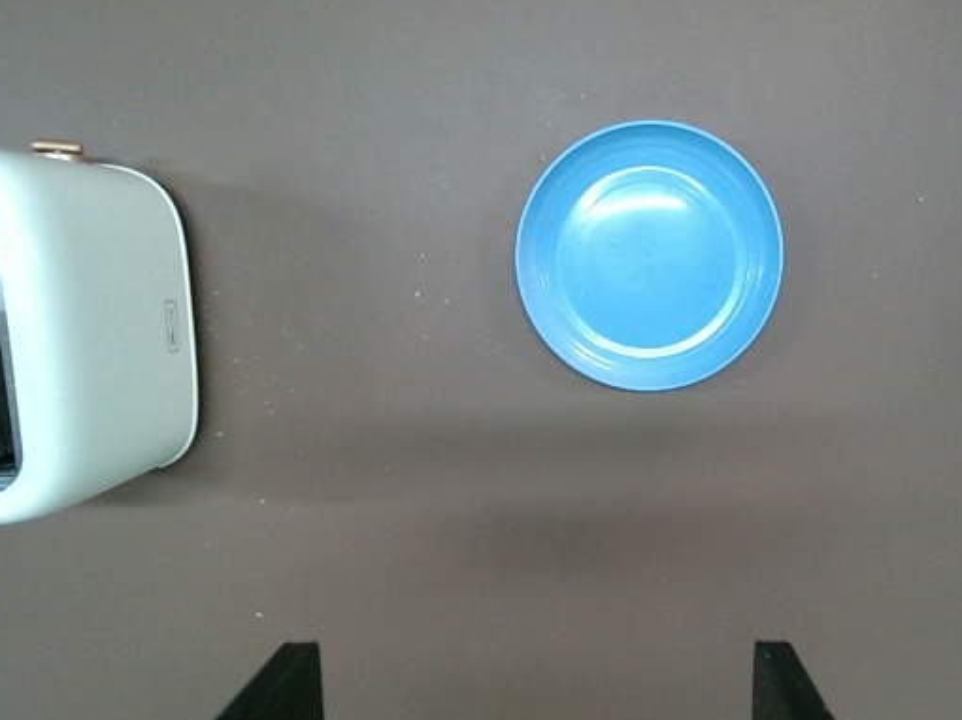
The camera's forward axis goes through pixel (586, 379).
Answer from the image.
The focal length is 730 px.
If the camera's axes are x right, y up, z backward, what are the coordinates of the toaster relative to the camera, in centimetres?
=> (-30.5, 1.0, -43.8)
